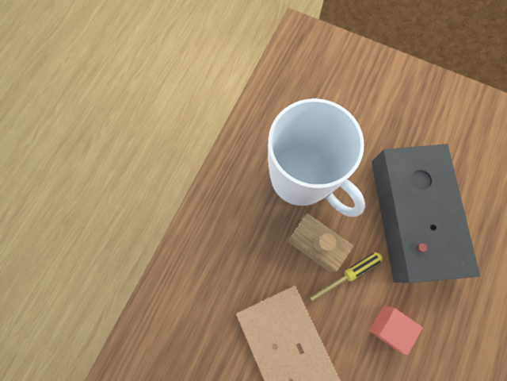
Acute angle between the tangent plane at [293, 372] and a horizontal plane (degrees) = 0
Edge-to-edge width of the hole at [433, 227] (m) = 0.007
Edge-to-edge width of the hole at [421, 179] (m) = 0.024
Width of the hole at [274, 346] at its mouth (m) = 0.006
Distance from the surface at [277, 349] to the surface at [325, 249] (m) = 0.133
